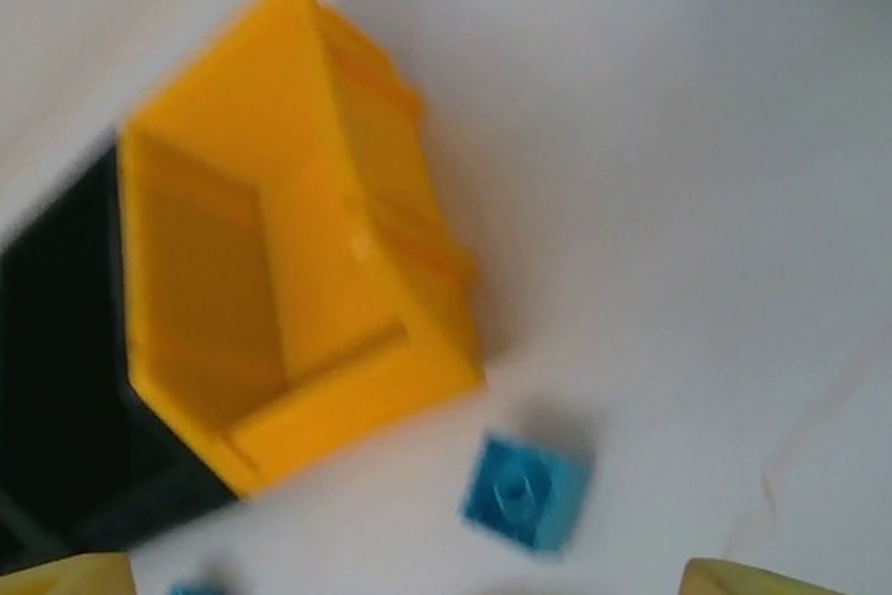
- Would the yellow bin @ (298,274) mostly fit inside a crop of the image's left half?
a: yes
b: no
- a: yes
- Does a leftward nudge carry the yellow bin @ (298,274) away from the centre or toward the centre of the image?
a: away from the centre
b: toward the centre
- a: away from the centre
